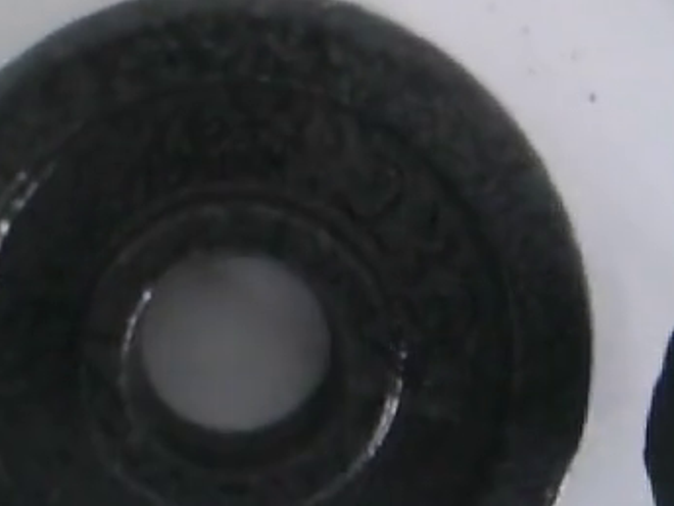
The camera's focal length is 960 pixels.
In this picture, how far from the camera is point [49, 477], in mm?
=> 126
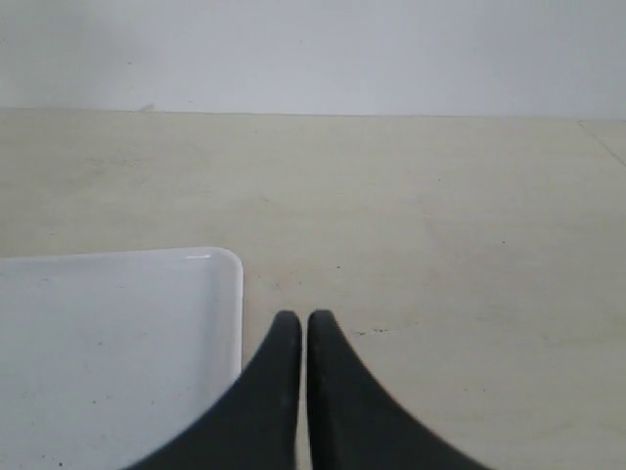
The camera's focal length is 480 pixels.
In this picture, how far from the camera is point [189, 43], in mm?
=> 608
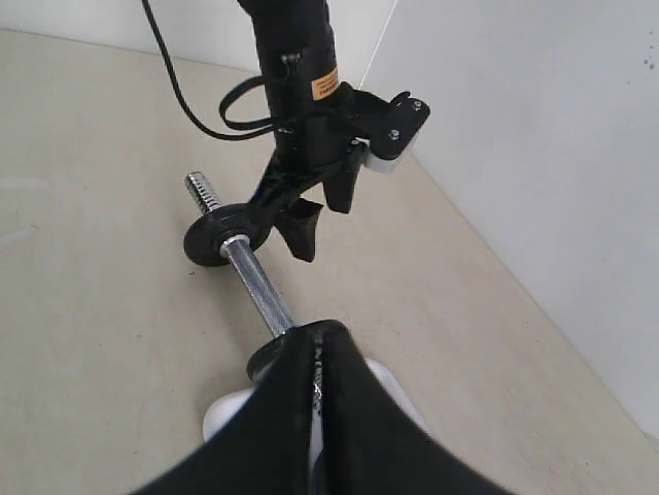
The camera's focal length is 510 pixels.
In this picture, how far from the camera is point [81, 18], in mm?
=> 802
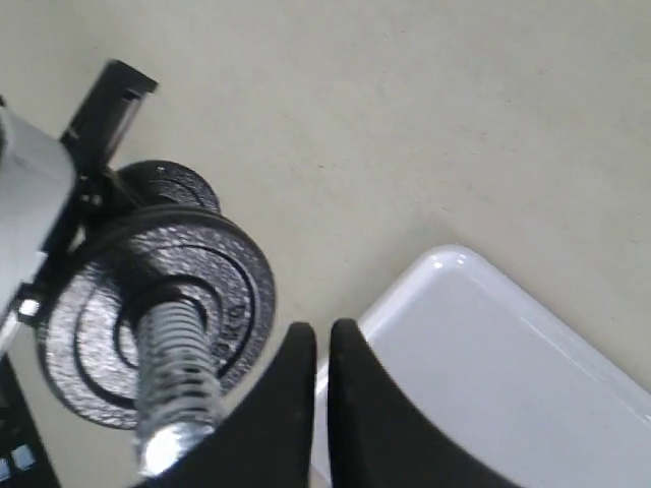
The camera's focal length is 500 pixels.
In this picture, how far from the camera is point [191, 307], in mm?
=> 216
